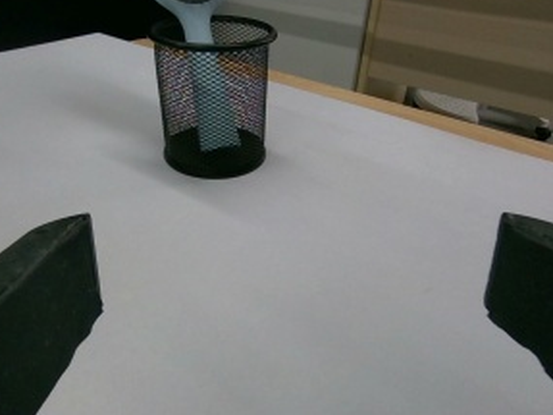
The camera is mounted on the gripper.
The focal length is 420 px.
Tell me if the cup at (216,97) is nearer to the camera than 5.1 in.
No
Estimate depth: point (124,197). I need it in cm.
Roughly 28.6 cm
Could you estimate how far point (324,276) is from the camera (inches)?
Roughly 9.4 in
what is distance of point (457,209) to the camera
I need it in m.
Roughly 0.305 m
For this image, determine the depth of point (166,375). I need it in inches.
Roughly 7.1 in
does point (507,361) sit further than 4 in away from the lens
Yes
